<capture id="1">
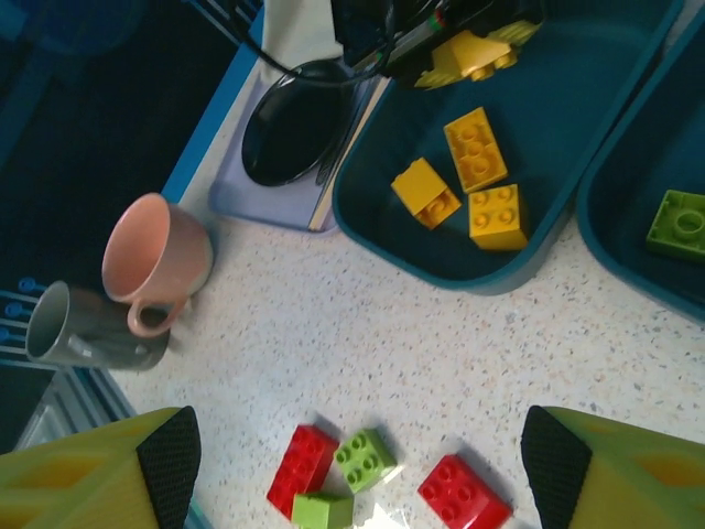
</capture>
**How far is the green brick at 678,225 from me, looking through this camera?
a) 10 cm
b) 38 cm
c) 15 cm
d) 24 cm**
d)

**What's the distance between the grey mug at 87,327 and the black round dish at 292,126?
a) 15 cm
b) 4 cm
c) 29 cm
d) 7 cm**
c)

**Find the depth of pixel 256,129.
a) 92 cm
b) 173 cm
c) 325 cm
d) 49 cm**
d)

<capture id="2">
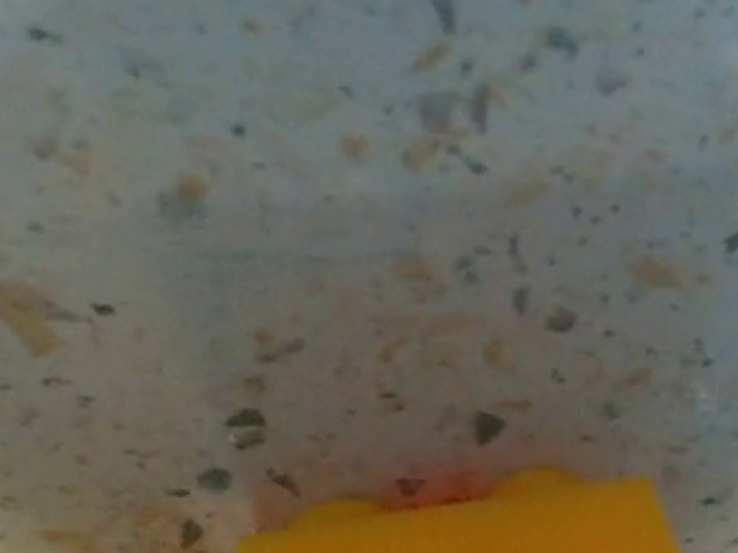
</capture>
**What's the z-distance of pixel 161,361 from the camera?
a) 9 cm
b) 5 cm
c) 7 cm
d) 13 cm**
c)

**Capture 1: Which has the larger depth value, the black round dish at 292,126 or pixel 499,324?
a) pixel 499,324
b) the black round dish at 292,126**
b)

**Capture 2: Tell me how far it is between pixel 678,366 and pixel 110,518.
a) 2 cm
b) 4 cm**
b)

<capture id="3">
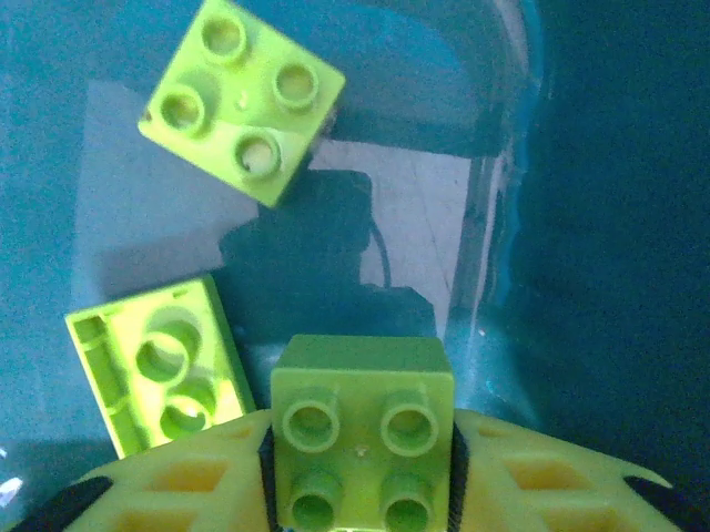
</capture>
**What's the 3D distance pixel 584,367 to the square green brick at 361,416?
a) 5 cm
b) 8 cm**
a)

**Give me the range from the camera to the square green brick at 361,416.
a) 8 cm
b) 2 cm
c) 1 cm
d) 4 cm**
a)

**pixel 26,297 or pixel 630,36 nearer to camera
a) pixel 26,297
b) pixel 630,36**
b)

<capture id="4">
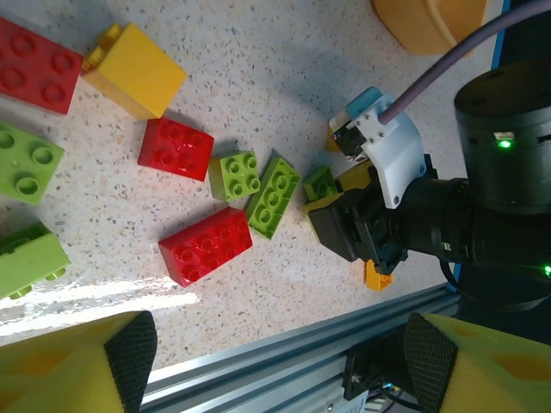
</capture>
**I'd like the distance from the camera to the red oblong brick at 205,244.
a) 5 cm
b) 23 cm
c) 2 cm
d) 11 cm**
b)

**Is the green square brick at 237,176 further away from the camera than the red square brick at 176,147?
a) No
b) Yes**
b)

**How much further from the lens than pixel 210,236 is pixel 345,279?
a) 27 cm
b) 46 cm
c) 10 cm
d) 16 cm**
d)

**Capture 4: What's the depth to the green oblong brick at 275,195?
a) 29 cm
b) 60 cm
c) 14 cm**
a)

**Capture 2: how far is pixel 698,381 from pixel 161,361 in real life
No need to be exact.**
4 cm

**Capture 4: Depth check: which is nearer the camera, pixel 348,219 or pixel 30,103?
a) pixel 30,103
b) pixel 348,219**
a)

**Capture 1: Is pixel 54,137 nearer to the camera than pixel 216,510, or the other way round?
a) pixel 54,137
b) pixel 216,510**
b)

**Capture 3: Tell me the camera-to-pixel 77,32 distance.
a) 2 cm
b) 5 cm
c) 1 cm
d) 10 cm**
d)

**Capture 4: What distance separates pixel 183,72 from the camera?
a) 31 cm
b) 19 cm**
b)

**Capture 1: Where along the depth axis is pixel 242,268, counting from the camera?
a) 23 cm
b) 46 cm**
b)

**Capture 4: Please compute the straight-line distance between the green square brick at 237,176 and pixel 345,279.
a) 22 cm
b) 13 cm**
a)

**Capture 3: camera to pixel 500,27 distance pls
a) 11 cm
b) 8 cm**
a)

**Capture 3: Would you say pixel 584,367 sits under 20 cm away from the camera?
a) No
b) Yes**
b)

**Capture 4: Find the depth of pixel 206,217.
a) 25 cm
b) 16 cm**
a)

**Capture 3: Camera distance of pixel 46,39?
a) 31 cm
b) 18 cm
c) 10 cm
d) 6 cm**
c)

